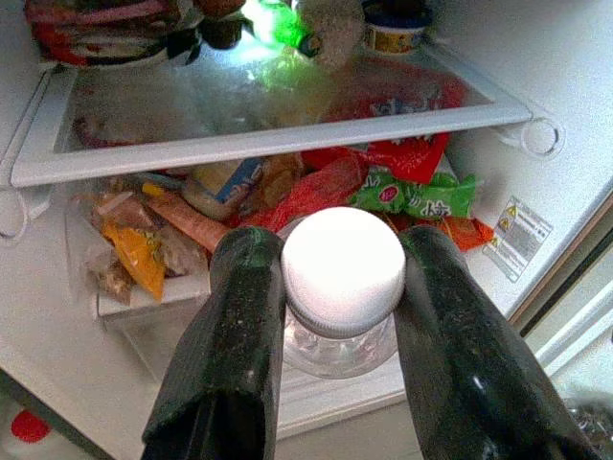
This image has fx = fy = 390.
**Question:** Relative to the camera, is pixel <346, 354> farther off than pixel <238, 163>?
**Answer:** No

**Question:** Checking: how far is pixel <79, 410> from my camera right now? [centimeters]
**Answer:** 44cm

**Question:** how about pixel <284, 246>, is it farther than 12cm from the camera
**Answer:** No

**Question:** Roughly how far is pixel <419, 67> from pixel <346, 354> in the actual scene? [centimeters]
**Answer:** 55cm

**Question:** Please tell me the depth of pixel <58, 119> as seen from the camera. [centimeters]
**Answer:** 40cm

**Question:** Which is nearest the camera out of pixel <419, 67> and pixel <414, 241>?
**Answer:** Pixel <414, 241>

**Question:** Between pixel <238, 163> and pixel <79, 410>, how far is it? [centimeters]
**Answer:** 35cm

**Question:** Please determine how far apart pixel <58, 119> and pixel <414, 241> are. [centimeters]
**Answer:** 43cm

